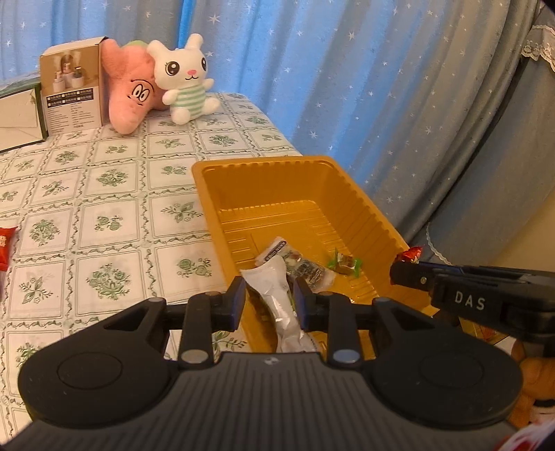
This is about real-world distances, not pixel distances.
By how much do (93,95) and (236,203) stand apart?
1.242 ft

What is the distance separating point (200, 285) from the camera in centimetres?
26.4

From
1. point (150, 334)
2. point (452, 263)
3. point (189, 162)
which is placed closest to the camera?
point (150, 334)

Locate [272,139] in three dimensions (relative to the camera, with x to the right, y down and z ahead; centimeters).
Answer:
(0.4, -16.0, 50.8)

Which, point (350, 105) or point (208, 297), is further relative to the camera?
point (350, 105)

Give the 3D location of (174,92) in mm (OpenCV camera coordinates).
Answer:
(-187, -247, 439)

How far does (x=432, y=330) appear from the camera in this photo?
63 millimetres

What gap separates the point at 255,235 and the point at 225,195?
6.6cm

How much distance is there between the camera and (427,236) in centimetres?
108.1

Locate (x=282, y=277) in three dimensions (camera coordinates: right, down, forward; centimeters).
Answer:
(1.2, 5.7, 25.1)

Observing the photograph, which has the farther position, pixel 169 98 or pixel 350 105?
pixel 350 105

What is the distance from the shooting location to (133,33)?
0.491 meters

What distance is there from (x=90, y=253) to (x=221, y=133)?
33.9 cm

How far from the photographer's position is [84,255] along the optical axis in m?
0.246

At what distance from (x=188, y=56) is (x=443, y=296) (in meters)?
0.537

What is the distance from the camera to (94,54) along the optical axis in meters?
0.327

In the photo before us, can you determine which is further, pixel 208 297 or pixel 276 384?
pixel 208 297

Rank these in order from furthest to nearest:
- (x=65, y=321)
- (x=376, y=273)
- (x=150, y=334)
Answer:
(x=376, y=273), (x=65, y=321), (x=150, y=334)

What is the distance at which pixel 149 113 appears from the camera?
506 mm

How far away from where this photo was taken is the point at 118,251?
26.3 cm

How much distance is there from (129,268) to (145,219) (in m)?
0.074

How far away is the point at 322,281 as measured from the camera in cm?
27.5

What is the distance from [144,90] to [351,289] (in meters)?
0.514
